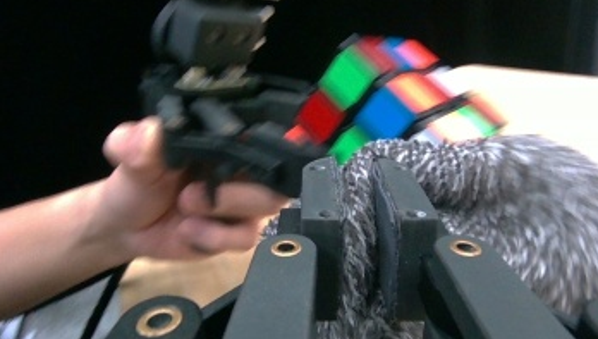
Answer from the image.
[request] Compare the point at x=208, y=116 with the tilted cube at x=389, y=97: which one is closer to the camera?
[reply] the tilted cube at x=389, y=97
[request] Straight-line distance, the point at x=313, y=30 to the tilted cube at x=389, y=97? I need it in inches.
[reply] ~42.7 inches
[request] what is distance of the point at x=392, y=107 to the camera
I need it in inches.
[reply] ~4.6 inches
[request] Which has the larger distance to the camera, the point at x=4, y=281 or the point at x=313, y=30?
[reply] the point at x=313, y=30
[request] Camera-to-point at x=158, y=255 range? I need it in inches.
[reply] ~10.3 inches
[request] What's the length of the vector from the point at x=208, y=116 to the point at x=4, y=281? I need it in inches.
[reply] ~8.8 inches
